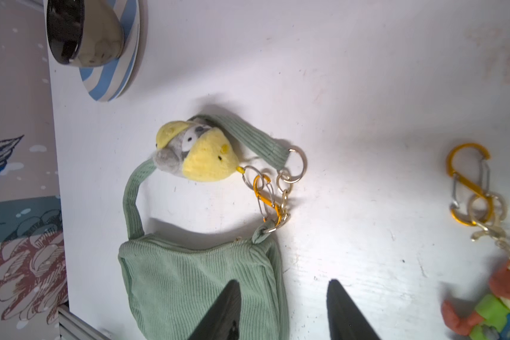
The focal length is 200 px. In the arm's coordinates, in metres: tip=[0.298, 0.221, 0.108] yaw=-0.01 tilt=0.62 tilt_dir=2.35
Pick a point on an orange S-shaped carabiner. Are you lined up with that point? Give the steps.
Orange S-shaped carabiner: at (267, 200)
Going straight down, the gripper lands at: (332, 232)
Error right in the image ≈ -0.066 m
Error up in the image ≈ 0.022 m
Image right, in the arm's axes = (cos(yaw), sin(yaw)) = (cos(-0.01), sin(-0.01)) = (1.000, -0.010)
Image up, in the arm's axes = (-sin(yaw), cos(yaw)) = (0.010, 1.000)
Move = error right × image right + error up × image up = -0.066 × (1.000, -0.010) + 0.022 × (0.010, 1.000) = (-0.066, 0.023) m
Goal = tip + move = (0.298, 0.221) + (-0.066, 0.023) = (0.232, 0.244) m
Length of the move = √((-0.066)² + 0.023²) = 0.070 m
Lined up (within 0.02 m)? 0.070 ≥ 0.02, so no
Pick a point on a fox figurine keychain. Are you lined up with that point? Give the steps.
Fox figurine keychain: at (505, 308)
Going straight down, the gripper lands at: (332, 232)
Error right in the image ≈ 0.110 m
Error up in the image ≈ -0.026 m
Image right, in the arm's axes = (cos(yaw), sin(yaw)) = (cos(-0.01), sin(-0.01)) = (1.000, -0.010)
Image up, in the arm's axes = (-sin(yaw), cos(yaw)) = (0.010, 1.000)
Move = error right × image right + error up × image up = 0.110 × (1.000, -0.010) + (-0.026) × (0.010, 1.000) = (0.110, -0.027) m
Goal = tip + move = (0.298, 0.221) + (0.110, -0.027) = (0.408, 0.194) m
Length of the move = √(0.110² + (-0.027)²) = 0.113 m
Lined up (within 0.02 m)? 0.113 ≥ 0.02, so no
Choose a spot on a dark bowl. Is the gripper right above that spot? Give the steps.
Dark bowl: at (83, 33)
Going straight down, the gripper lands at: (332, 232)
Error right in the image ≈ -0.301 m
Error up in the image ≈ 0.208 m
Image right, in the arm's axes = (cos(yaw), sin(yaw)) = (cos(-0.01), sin(-0.01)) = (1.000, -0.010)
Image up, in the arm's axes = (-sin(yaw), cos(yaw)) = (0.010, 1.000)
Move = error right × image right + error up × image up = -0.301 × (1.000, -0.010) + 0.208 × (0.010, 1.000) = (-0.299, 0.211) m
Goal = tip + move = (0.298, 0.221) + (-0.299, 0.211) = (-0.001, 0.432) m
Length of the move = √((-0.299)² + 0.211²) = 0.366 m
Lined up (within 0.02 m)? 0.366 ≥ 0.02, so no
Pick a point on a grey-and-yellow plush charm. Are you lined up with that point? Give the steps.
Grey-and-yellow plush charm: at (197, 154)
Going straight down, the gripper lands at: (332, 232)
Error right in the image ≈ -0.112 m
Error up in the image ≈ 0.065 m
Image right, in the arm's axes = (cos(yaw), sin(yaw)) = (cos(-0.01), sin(-0.01)) = (1.000, -0.010)
Image up, in the arm's axes = (-sin(yaw), cos(yaw)) = (0.010, 1.000)
Move = error right × image right + error up × image up = -0.112 × (1.000, -0.010) + 0.065 × (0.010, 1.000) = (-0.111, 0.066) m
Goal = tip + move = (0.298, 0.221) + (-0.111, 0.066) = (0.187, 0.287) m
Length of the move = √((-0.111)² + 0.066²) = 0.129 m
Lined up (within 0.02 m)? 0.129 ≥ 0.02, so no
